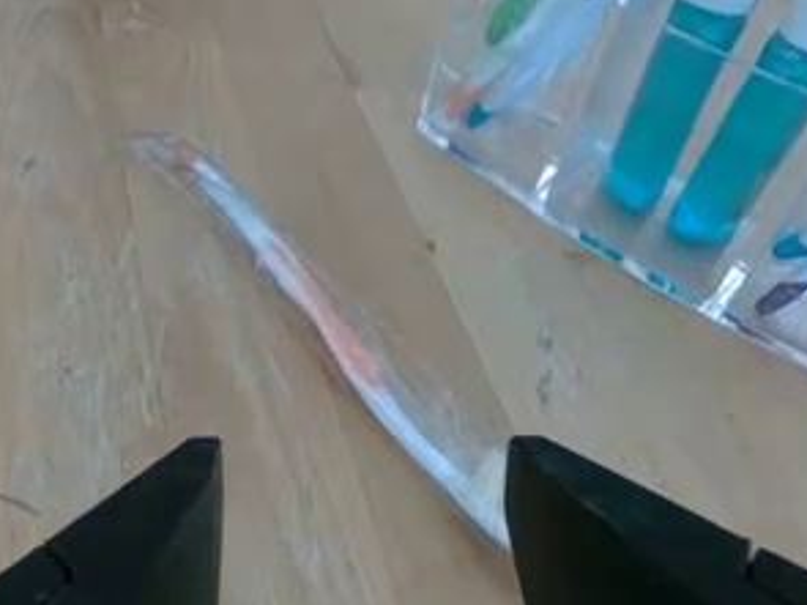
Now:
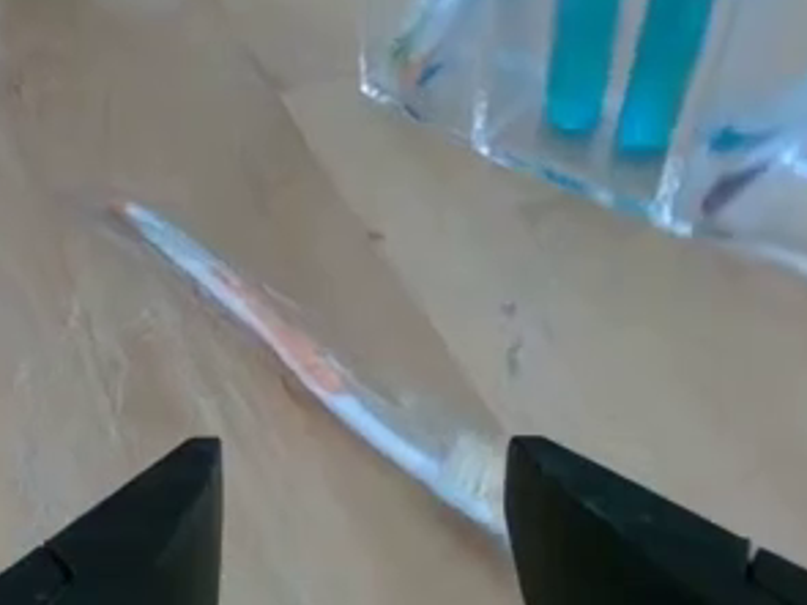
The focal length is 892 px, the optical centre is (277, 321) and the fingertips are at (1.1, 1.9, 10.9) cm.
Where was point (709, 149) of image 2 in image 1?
[772, 254]
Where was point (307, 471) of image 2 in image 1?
[332, 452]
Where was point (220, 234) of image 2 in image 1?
[281, 208]
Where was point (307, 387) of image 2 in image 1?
[345, 373]
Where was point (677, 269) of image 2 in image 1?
[714, 354]
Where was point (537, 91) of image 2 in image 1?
[603, 157]
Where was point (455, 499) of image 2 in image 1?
[475, 511]
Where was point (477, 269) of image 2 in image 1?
[521, 299]
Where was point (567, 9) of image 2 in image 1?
[654, 87]
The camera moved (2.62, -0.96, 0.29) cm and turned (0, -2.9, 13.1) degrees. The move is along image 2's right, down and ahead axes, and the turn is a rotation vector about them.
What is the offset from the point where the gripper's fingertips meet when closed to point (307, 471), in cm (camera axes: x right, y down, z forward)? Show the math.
Same point in image 1: (332, 452)
Lens distortion: small
Corrected for the turn = (332, 452) rotated by (0, 2.9, -13.1) degrees = (406, 432)
Parallax in x = 406 - 307 = 99 px
Pixels from centre = 406 - 277 = 129 px
Depth = (focal length · move right - pixels from centre · move ahead) / parallax = (892 · 2.62 - 129 · 0.29) / 99 = (2337.04 - 37.41) / 99 = 2299.63 / 99 = 23.2 cm
Right of the camera = (x - centre x) · depth / focal length = (307 - 277) · 23.2 / 892 = 0.8 cm
Down from the camera = (y - centre y) · depth / focal length = (471 - 321) · 23.2 / 892 = 3.9 cm
From the fingertips = (right, down, depth) - fingertips = (0.8, 3.9, 23.2) - (1.1, 1.9, 10.9) = (-0.3, 2.0, 12.3) cm
If I closed now, would that point be between the fingertips? no
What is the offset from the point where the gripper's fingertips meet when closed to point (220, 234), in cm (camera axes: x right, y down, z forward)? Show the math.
Same point in image 1: (281, 208)
Lens distortion: small
Corrected for the turn = (281, 208) rotated by (0, 2.9, -13.1) degrees = (300, 205)
Parallax in x = 300 - 220 = 80 px
Pixels from centre = 300 - 277 = 23 px
Depth = (focal length · move right - pixels from centre · move ahead) / parallax = (892 · 2.62 - 23 · 0.29) / 80 = (2337.04 - 6.67) / 80 = 2330.37 / 80 = 29.1 cm
Right of the camera = (x - centre x) · depth / focal length = (220 - 277) · 29.1 / 892 = -1.9 cm
Down from the camera = (y - centre y) · depth / focal length = (234 - 321) · 29.1 / 892 = -2.8 cm
From the fingertips = (right, down, depth) - fingertips = (-1.9, -2.8, 29.1) - (1.1, 1.9, 10.9) = (-3.0, -4.7, 18.2) cm
If I closed now, would that point be between the fingertips? no
